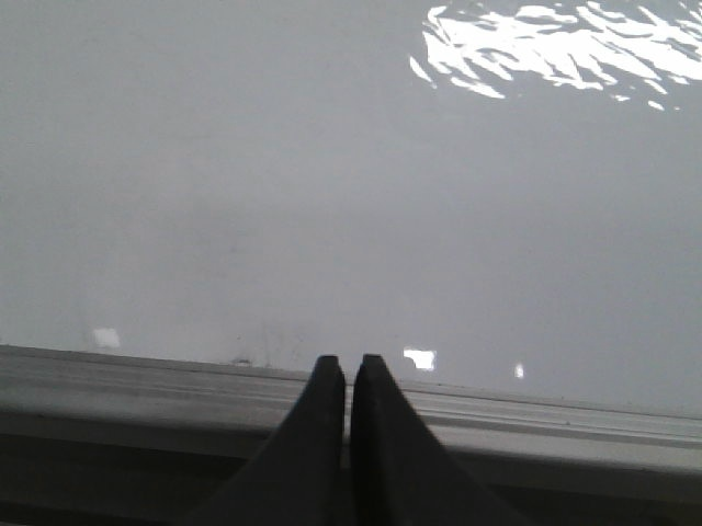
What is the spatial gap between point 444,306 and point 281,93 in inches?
3.55

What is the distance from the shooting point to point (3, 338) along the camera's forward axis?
182 millimetres

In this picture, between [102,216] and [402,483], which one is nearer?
[402,483]

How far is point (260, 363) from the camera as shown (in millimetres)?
177

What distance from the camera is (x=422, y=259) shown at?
176 mm

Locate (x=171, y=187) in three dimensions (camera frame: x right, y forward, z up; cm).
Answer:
(-6.1, 18.4, 1.8)

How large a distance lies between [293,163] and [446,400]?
0.302 ft

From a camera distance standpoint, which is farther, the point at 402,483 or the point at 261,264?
the point at 261,264

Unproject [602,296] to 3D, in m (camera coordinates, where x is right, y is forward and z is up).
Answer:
(0.079, 0.171, -0.017)

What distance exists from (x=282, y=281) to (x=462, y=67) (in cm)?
9.3

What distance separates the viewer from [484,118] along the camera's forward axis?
0.179 m

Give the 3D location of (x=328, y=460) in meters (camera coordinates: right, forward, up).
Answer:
(-0.003, 0.075, -0.030)

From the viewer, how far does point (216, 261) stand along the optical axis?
0.181 meters

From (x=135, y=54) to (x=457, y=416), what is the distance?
163mm

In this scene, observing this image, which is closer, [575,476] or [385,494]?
[385,494]

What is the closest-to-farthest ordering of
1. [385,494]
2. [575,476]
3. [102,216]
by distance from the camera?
[385,494], [575,476], [102,216]

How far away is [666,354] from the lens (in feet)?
0.551

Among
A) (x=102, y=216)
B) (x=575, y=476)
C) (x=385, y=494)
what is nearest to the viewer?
(x=385, y=494)

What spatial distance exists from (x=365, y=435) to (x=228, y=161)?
0.400 feet

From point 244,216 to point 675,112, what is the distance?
5.69 inches

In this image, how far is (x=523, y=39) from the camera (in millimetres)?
182

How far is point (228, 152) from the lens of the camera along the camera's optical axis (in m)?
0.184

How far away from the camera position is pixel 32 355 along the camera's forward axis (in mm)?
176
